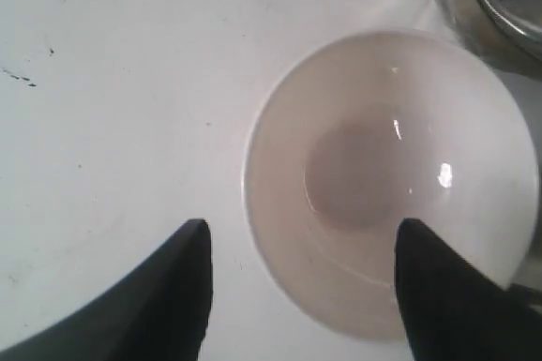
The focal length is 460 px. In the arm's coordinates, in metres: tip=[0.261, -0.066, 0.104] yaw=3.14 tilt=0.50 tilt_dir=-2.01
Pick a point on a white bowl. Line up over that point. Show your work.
White bowl: at (392, 127)
Where the gripper would land: (259, 219)
Offset right in the image ≈ 0.064 m
Offset up in the image ≈ 0.042 m
Image right, in the arm's axes = (cos(yaw), sin(yaw)) = (cos(3.14), sin(3.14)) = (-1.000, 0.002)
Image up, in the arm's axes = (-sin(yaw), cos(yaw)) = (-0.002, -1.000)
Move = offset right × image right + offset up × image up = 0.064 × (-1.000, 0.002) + 0.042 × (-0.002, -1.000) = (-0.064, -0.042) m
Target = tip + move = (0.261, -0.066) + (-0.064, -0.042) = (0.197, -0.108) m
Length of the move = √((-0.064)² + (-0.042)²) = 0.077 m
Lined up already (within 0.02 m)? 0.077 ≥ 0.02, so no
